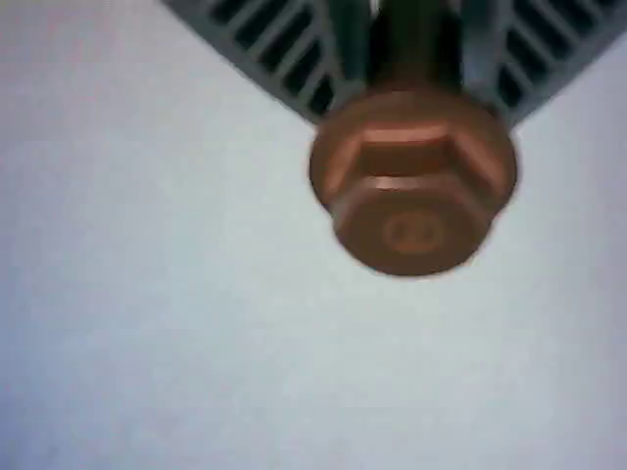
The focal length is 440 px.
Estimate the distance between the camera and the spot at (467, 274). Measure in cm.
25.7 cm
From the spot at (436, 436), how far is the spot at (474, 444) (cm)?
2.1 cm
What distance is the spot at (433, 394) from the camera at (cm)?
25.7 cm
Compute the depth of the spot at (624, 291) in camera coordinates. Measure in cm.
24.4 cm
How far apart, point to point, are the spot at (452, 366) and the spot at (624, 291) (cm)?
10.3 cm
